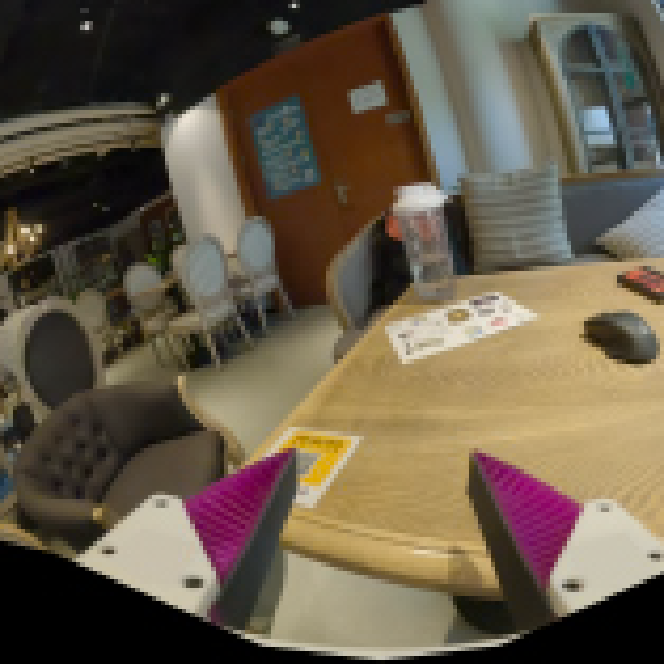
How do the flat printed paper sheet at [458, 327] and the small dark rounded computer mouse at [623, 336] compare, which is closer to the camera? small dark rounded computer mouse
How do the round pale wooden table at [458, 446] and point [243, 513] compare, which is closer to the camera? point [243, 513]
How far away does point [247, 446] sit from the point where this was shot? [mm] 1835
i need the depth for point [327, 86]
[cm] 272.6
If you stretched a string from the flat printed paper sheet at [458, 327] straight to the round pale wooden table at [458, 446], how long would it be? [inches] 10.5
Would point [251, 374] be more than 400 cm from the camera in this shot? no
